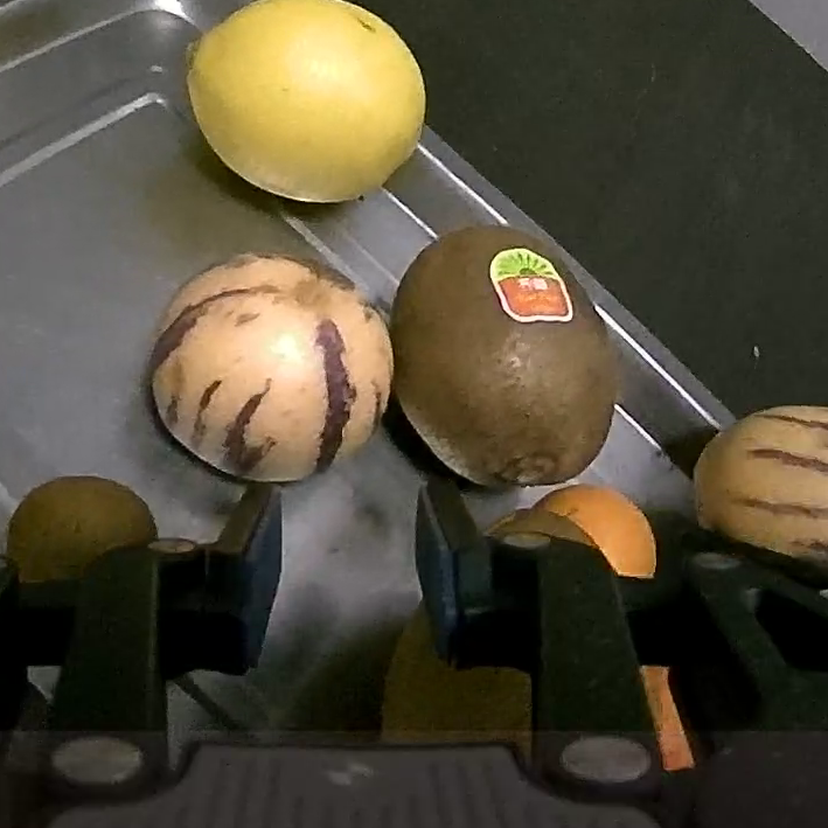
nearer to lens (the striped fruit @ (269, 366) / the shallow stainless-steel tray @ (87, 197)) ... striped fruit
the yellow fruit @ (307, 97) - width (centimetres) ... 5.7
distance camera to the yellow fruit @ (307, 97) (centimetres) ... 20.8
